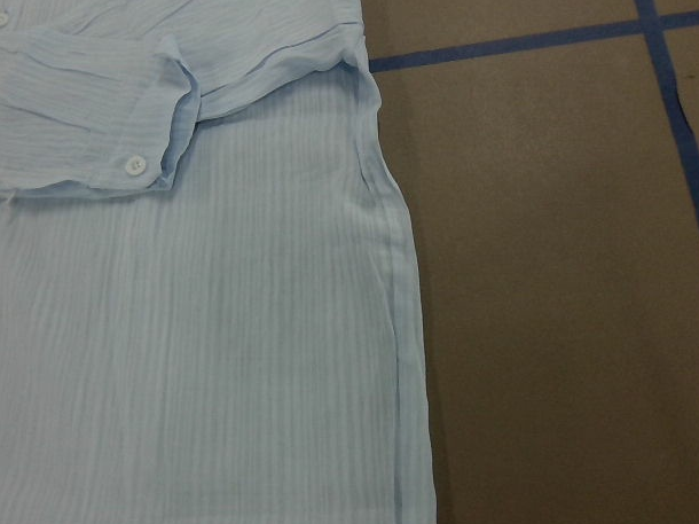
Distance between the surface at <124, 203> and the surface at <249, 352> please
0.12 m

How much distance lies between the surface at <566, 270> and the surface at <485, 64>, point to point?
0.13 m

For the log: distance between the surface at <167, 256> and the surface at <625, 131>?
0.25 m

